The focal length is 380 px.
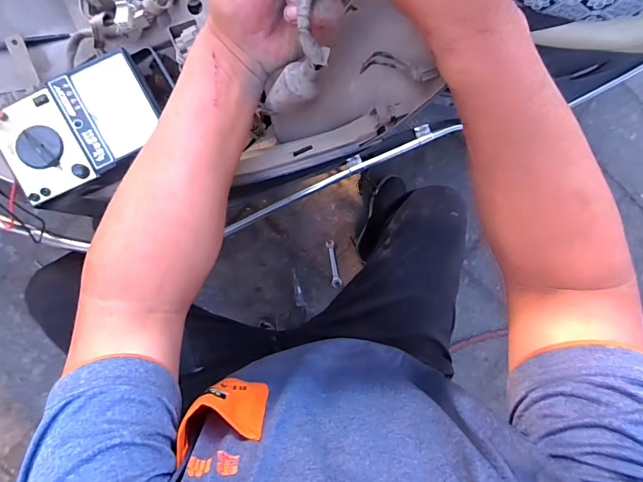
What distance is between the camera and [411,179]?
124.0 centimetres

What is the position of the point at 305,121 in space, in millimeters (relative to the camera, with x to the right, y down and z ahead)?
(-18, -137, 431)

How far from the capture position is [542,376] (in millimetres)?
283

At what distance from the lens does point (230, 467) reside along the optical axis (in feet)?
0.86

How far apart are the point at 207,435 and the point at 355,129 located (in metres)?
0.31

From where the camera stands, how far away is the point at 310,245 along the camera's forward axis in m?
1.13

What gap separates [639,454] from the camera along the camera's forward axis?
23.3cm

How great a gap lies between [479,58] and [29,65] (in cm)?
50.8

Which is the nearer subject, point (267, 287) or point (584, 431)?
point (584, 431)

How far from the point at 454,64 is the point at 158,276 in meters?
0.28

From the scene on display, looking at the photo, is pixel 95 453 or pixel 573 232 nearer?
pixel 95 453

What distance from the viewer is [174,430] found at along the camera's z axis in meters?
0.28

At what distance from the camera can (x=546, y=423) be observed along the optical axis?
27.0 centimetres

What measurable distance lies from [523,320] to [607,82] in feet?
2.83

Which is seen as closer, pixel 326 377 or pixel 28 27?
pixel 326 377

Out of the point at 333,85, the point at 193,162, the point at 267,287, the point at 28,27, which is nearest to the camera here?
the point at 193,162

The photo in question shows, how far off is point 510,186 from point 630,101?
1567 millimetres

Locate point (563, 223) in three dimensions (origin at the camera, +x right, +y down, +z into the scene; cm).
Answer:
(18.8, -1.4, 29.2)

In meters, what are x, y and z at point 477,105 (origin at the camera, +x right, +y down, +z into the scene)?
(0.113, -0.098, 0.271)

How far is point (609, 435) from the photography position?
243 mm

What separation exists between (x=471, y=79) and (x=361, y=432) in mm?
277

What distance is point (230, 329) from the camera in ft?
2.00

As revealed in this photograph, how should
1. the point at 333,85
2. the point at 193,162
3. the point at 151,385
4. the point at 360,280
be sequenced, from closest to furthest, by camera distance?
the point at 151,385 → the point at 193,162 → the point at 333,85 → the point at 360,280
